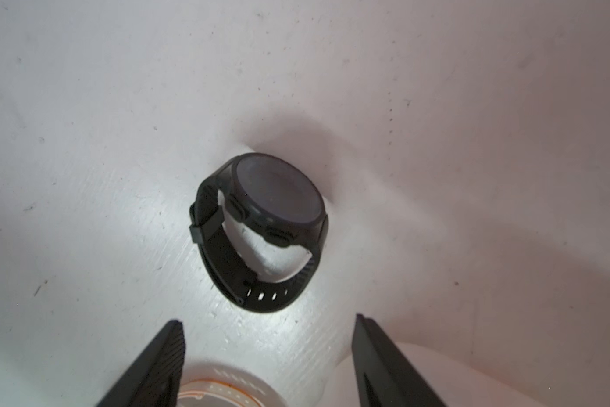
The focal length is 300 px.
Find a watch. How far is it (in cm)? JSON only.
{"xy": [273, 203], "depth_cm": 11.5}
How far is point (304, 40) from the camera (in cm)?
13.6
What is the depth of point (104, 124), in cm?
16.5
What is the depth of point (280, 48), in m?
0.138
